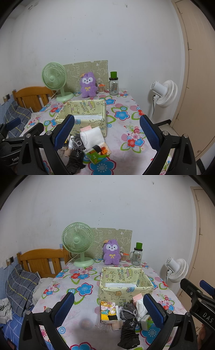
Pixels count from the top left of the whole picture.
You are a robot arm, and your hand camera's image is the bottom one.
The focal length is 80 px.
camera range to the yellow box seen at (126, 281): 41.1 cm
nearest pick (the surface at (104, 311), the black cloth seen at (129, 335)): the black cloth seen at (129, 335)
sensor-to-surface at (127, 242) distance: 71.7 cm
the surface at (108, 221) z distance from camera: 62.6 cm
